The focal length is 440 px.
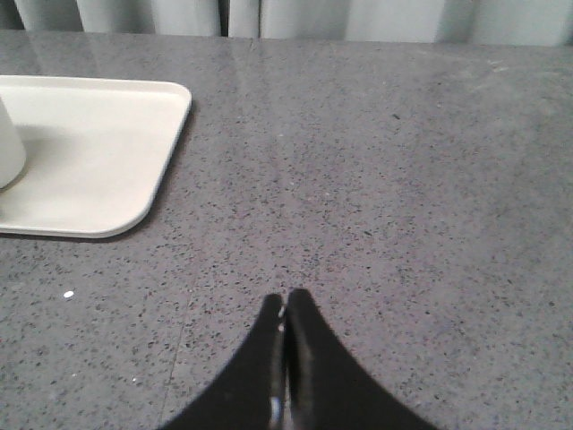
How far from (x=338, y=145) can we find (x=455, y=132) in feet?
0.386

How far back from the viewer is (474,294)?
292mm

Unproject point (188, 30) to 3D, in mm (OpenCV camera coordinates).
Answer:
(-128, -234, 598)

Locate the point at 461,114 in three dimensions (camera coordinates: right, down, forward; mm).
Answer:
(183, -93, 456)

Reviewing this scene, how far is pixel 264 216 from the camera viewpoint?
344mm

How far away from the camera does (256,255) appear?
1.033 ft

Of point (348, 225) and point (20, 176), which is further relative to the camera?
point (20, 176)

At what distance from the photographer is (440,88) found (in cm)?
49.5

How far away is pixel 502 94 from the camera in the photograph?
0.486 metres

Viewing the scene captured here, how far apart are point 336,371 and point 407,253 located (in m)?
0.255

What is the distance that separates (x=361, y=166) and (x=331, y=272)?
0.125 meters

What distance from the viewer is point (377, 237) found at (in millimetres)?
329

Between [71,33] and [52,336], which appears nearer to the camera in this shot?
[52,336]

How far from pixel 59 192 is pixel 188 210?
4.20 inches

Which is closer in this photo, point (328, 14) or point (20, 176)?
point (20, 176)

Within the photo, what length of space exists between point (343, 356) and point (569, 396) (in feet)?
0.763

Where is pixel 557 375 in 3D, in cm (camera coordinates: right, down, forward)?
(15.5, 9.7, 25.2)

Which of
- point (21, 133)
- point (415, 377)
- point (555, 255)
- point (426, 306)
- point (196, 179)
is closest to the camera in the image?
point (415, 377)

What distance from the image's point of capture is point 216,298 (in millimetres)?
289

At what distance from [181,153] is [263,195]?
0.311 ft

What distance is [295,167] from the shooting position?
0.390 meters

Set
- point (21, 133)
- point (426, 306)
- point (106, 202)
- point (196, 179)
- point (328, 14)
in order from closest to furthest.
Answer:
1. point (426, 306)
2. point (106, 202)
3. point (196, 179)
4. point (21, 133)
5. point (328, 14)

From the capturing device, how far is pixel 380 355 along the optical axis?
0.855ft
